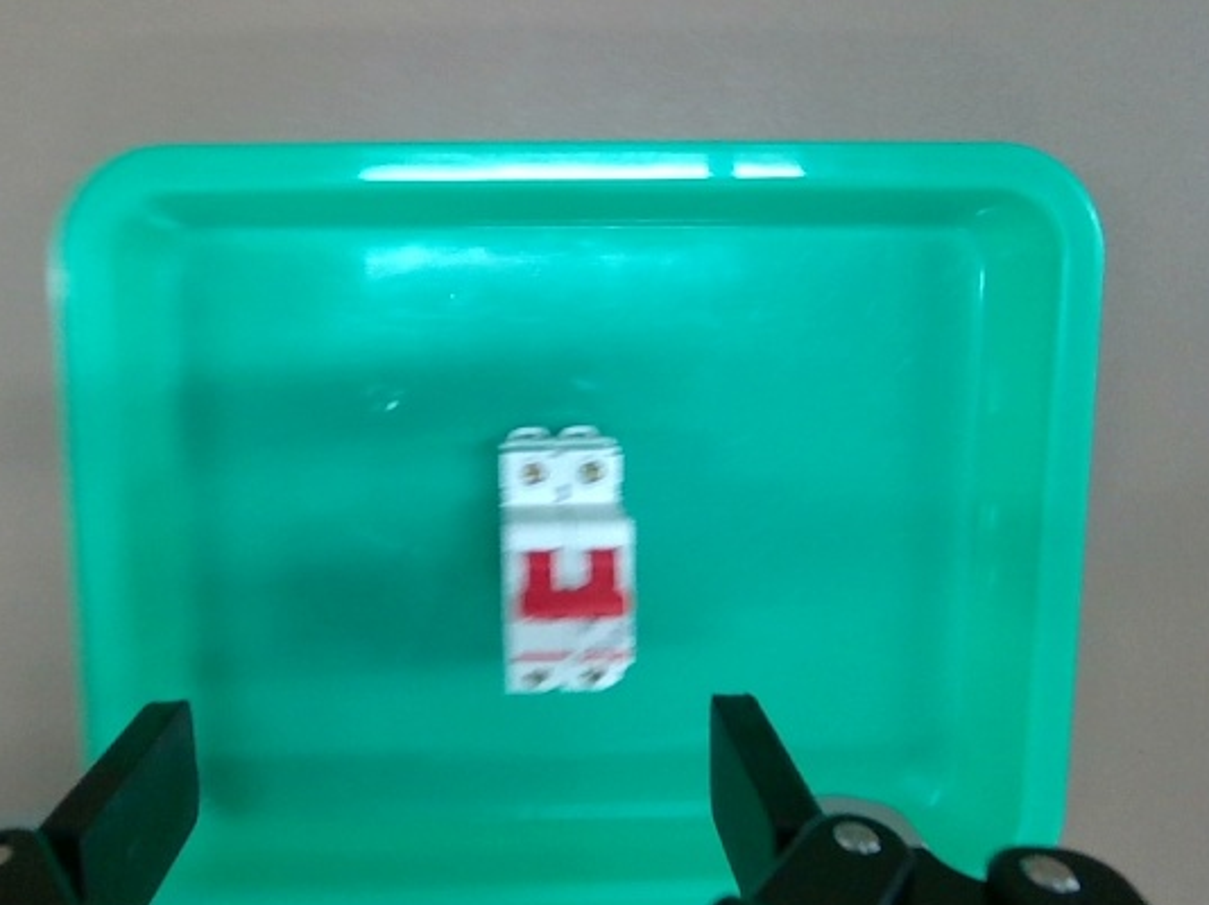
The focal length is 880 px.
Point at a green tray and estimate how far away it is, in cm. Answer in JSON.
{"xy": [123, 526], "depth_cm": 28.7}
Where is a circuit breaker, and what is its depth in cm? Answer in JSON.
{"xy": [567, 591], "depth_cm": 24.7}
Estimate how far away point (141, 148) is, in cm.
26.9
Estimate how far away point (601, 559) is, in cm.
24.9
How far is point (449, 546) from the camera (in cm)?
31.4
